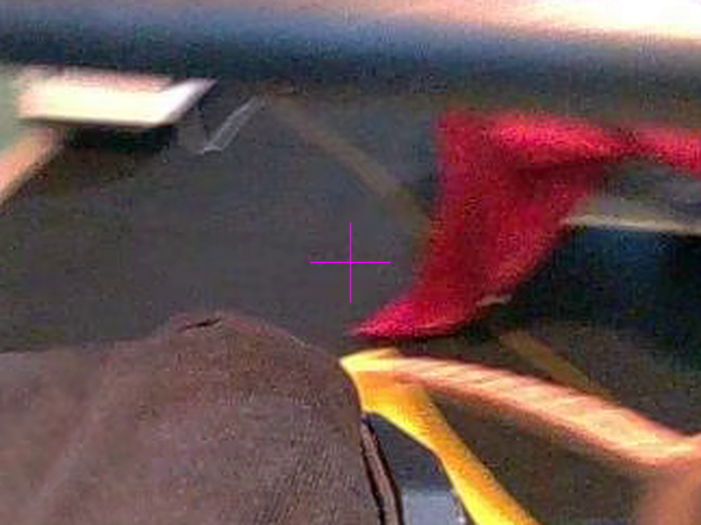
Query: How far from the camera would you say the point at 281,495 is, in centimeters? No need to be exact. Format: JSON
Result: {"value_cm": 7}
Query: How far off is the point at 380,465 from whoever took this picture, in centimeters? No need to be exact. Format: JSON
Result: {"value_cm": 9}
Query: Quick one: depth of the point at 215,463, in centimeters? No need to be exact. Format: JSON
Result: {"value_cm": 8}
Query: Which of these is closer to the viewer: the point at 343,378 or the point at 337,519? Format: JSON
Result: {"value": "point at 337,519"}
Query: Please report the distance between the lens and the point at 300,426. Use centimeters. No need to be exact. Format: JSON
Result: {"value_cm": 8}
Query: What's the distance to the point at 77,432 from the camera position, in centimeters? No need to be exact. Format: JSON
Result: {"value_cm": 9}
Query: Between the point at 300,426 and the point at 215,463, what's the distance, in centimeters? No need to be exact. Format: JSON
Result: {"value_cm": 1}
